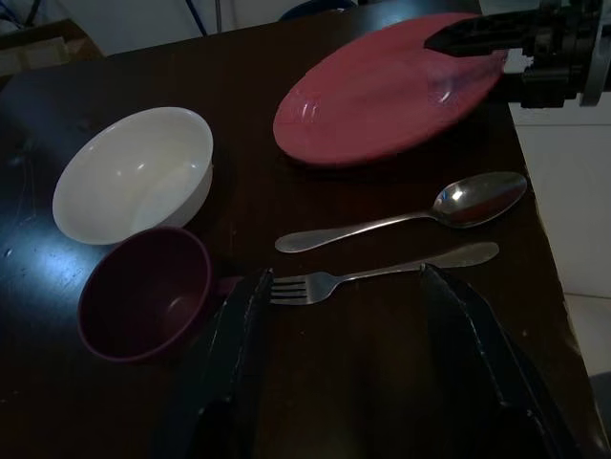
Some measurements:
- the spot at pixel 315,316 depth value: 27.7 centimetres
- the spot at pixel 336,358 camera distance: 25.8 centimetres
- the spot at pixel 326,410 distance from lens: 24.1 centimetres
- the spot at pixel 269,37 camera distance: 51.7 centimetres
- camera depth of the spot at pixel 312,360: 26.0 centimetres
- the spot at pixel 530,417 camera depth: 6.2 centimetres
